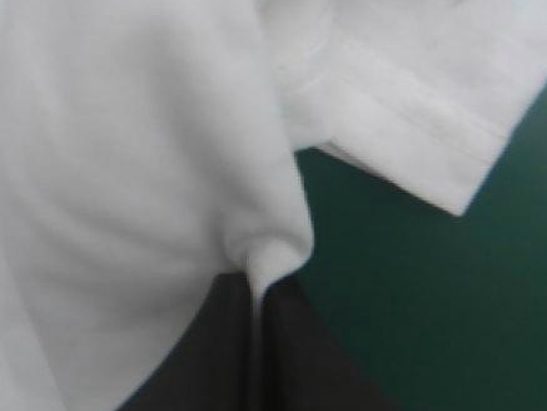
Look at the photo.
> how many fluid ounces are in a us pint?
16 fluid ounces
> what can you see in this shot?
pale cloth, dark green surface, dark gripper tips
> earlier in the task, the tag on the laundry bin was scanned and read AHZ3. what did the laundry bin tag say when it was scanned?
the laundry bin tag read AHZ3.
> Depth to point x=194, y=214, please. (in cm)
13.4 centimeters.
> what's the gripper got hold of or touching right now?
a pinched bit of white fabric
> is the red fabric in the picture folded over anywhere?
the fabric is actually white, not red, and it does have folds in it.
